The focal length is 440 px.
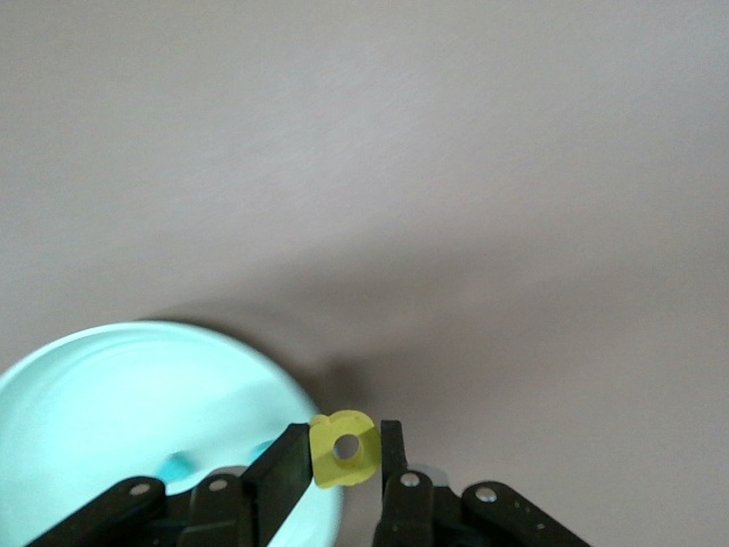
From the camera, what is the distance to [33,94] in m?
0.227

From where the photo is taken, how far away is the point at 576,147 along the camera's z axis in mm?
251

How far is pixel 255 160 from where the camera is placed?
9.46 inches

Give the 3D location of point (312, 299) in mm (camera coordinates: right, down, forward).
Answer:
(-32, 12, 253)

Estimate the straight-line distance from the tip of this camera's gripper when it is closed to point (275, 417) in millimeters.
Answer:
100

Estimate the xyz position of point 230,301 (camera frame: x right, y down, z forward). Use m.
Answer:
(-0.078, 0.013, 0.250)

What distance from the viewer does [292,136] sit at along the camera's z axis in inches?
9.44

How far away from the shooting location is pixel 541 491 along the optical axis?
11.05 inches

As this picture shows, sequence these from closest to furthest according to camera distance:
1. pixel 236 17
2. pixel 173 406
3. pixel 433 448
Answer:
pixel 236 17
pixel 173 406
pixel 433 448

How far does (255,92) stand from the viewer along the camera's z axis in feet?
0.772

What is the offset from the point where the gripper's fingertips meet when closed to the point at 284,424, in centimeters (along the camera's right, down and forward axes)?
(-3.8, 2.2, 8.9)

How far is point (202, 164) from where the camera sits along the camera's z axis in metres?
0.239

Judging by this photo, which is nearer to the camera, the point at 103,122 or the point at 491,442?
the point at 103,122

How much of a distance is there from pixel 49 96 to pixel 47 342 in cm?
13.3

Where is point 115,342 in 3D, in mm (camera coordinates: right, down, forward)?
(-136, 35, 237)

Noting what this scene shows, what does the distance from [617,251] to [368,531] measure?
0.756ft

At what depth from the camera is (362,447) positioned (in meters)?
0.151

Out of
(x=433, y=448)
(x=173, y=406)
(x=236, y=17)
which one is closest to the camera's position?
(x=236, y=17)

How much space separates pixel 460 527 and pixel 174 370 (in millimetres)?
193

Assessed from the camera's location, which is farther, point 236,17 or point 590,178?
point 590,178

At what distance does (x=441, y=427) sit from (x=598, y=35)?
0.243 meters

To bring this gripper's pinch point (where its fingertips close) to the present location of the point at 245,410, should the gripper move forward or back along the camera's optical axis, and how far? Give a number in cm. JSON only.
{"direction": "forward", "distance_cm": 8.9}

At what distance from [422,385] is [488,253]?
8.8cm

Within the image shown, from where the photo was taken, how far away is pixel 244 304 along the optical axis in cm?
25.1

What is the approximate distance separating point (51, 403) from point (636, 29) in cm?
38.7

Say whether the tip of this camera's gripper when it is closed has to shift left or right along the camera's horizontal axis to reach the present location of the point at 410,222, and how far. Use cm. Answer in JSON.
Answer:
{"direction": "right", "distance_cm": 3.4}
